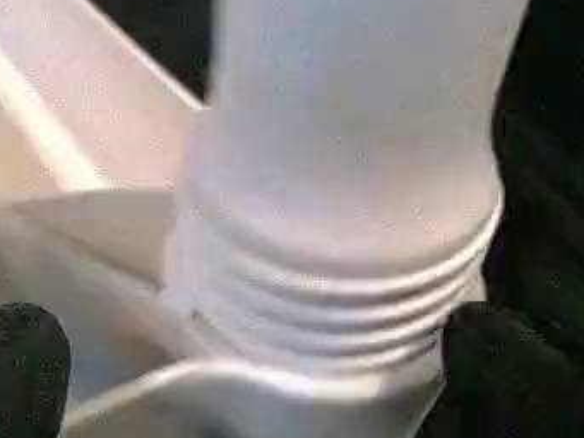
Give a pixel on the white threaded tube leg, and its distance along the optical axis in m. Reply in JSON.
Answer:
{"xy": [357, 120], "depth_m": 0.086}

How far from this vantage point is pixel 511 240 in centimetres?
20.5

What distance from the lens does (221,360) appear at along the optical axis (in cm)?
10.4

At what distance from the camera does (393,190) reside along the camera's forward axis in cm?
9.0

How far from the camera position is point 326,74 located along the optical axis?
0.084 m

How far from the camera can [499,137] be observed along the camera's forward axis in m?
0.246

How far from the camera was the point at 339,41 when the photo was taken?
8.3 centimetres

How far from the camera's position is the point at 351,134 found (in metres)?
0.087

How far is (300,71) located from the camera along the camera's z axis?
8.5cm
